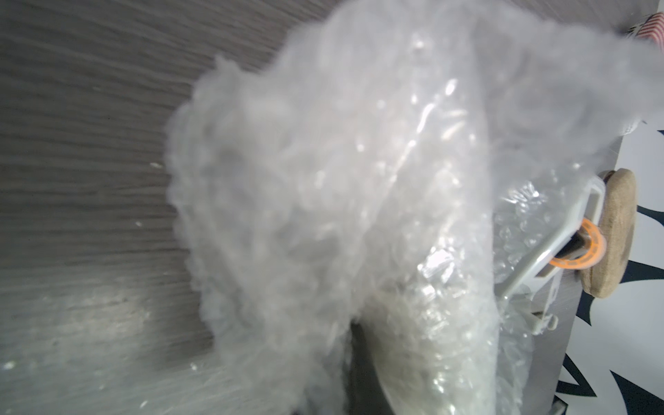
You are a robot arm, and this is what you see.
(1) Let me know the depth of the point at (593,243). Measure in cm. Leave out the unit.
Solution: 13.7
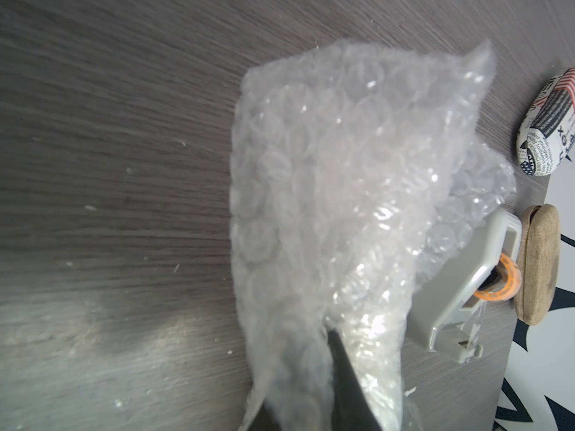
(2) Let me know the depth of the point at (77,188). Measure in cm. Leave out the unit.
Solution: 8.6
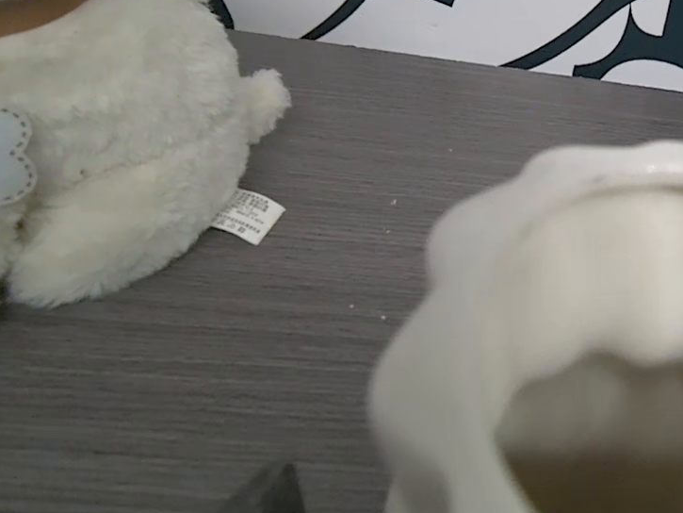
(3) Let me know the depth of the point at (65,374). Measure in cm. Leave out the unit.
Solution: 27.9
